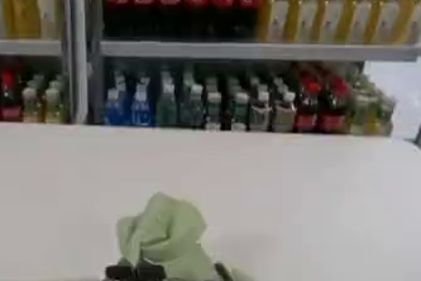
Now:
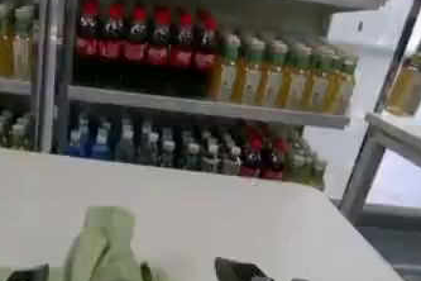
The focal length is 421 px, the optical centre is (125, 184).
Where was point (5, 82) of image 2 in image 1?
[34, 44]
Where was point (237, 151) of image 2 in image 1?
[290, 96]
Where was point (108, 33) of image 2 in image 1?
out of view
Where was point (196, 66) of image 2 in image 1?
[241, 4]
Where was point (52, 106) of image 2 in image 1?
[85, 65]
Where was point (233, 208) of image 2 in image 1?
[310, 173]
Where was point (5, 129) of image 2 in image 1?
[38, 94]
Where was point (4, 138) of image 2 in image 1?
[38, 104]
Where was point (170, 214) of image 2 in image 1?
[234, 188]
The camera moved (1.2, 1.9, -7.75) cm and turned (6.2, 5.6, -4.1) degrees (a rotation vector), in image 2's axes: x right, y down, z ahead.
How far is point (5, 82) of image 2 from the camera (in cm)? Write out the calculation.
In image 1: (34, 44)
Lens distortion: small
Without the rotation = (34, 44) rotated by (-6.2, -5.6, 4.1) degrees = (2, 83)
Disparity in x = 2 - 5 = -3 px, too small to triangulate
Estimated depth ~ 124.1 cm
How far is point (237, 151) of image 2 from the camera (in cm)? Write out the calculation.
In image 1: (290, 96)
Lens distortion: small
Without the rotation = (290, 96) rotated by (-6.2, -5.6, 4.1) degrees = (246, 155)
Disparity in x = 246 - 237 = 9 px, too small to triangulate
Estimated depth ~ 135.6 cm
